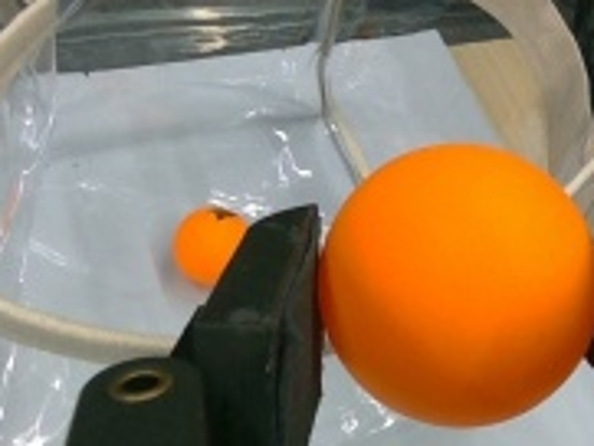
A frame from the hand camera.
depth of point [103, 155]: 42 centimetres
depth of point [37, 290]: 37 centimetres
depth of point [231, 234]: 36 centimetres
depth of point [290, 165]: 44 centimetres
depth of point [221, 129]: 44 centimetres
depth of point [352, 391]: 37 centimetres
